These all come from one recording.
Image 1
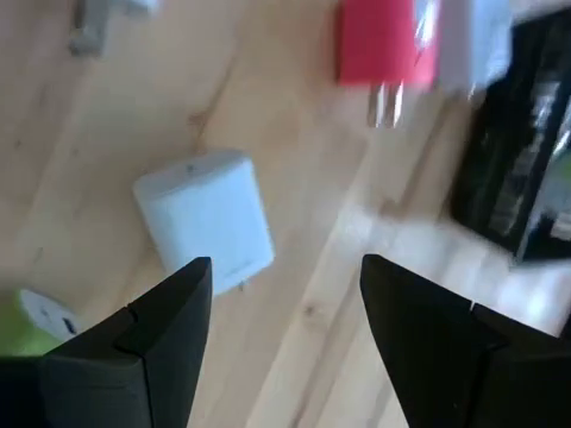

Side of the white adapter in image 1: left.
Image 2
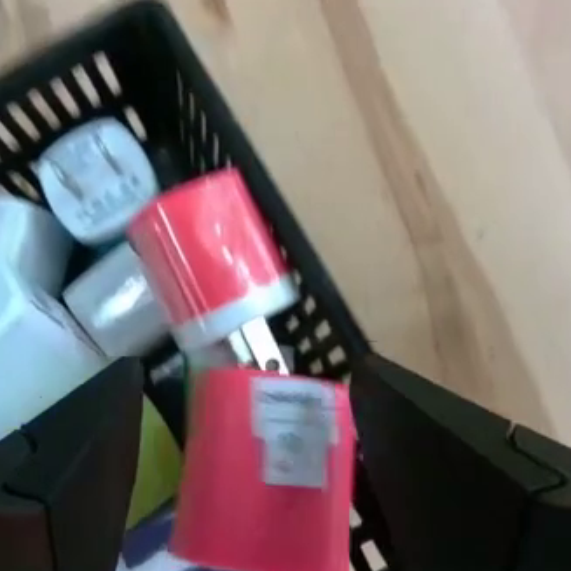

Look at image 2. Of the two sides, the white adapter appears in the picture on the left.
